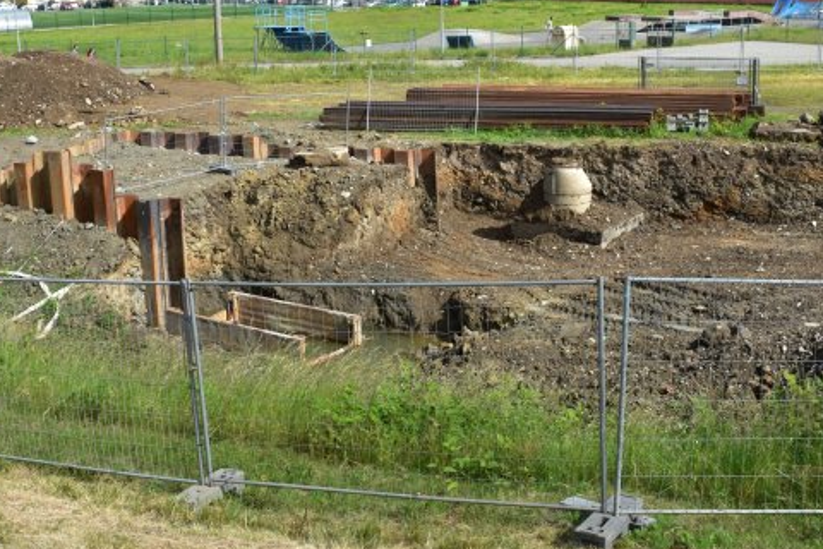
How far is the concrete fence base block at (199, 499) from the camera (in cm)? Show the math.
Edge pixels: (179, 504), (219, 488)
True size ≈ 28.0 cm
Apparent size = √((219 - 179)² + (504 - 488)²) = 43 px
Focal length ≈ 1080 px
Distance = focal length · true size / apparent size = 1080 · 28.0 / 43 = 703.3 cm
